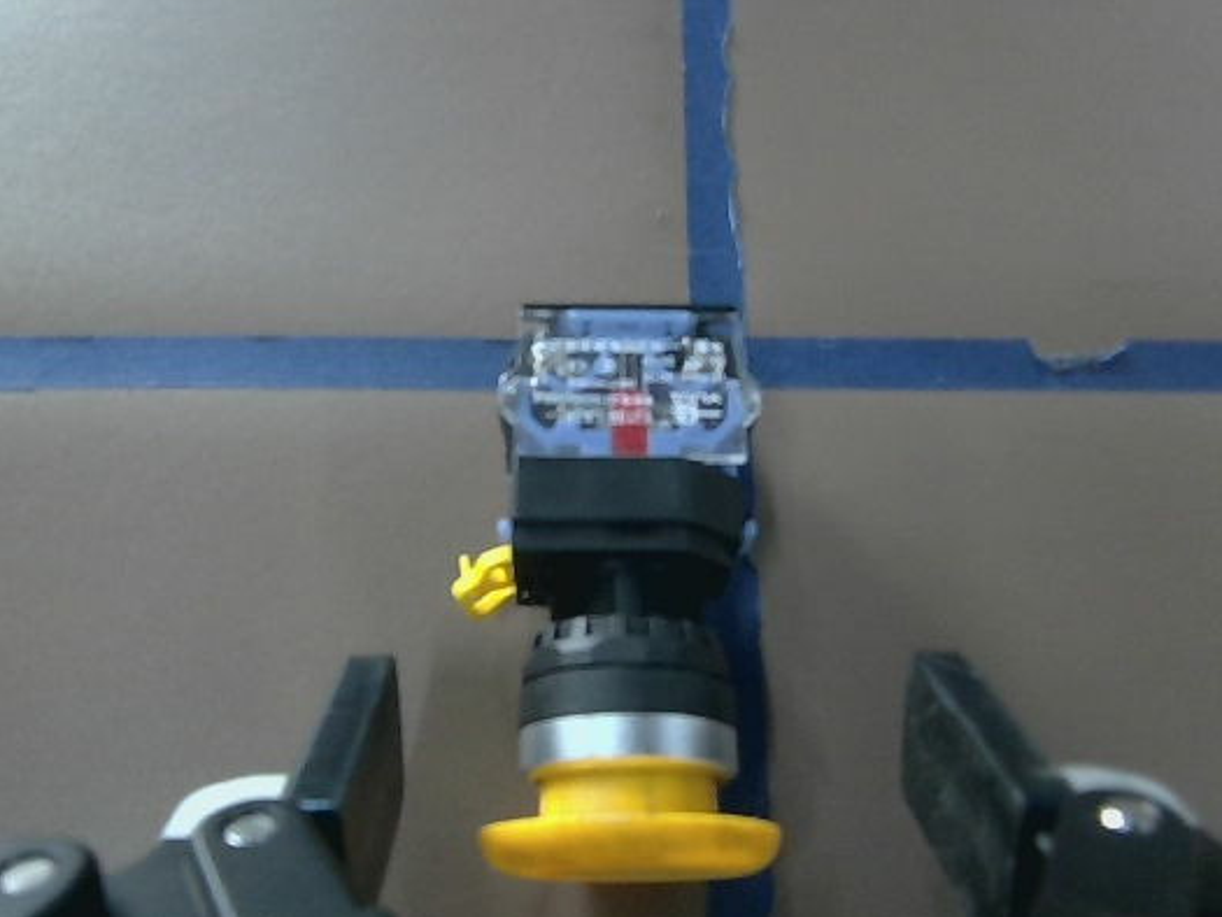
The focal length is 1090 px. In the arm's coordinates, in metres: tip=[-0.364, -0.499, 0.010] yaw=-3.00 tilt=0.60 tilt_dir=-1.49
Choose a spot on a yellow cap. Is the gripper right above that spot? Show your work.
Yellow cap: at (620, 818)
Going straight down, the gripper lands at: (654, 707)
Error right in the picture: about -0.007 m
Error up in the picture: about -0.017 m
Picture right, in the arm's axes = (cos(yaw), sin(yaw)) = (cos(-3.00), sin(-3.00)) = (-0.990, -0.141)
Picture up, in the arm's axes = (-sin(yaw), cos(yaw)) = (0.141, -0.990)
Move = error right * picture right + error up * picture up = -0.007 * (-0.990, -0.141) + (-0.017) * (0.141, -0.990) = (0.005, 0.018) m
New position = tip + move = (-0.364, -0.499) + (0.005, 0.018) = (-0.359, -0.481) m
Length of the move = sqrt(0.005^2 + 0.018^2) = 0.019 m
Lined up (within 0.02 m)? 0.019 < 0.02, so yes
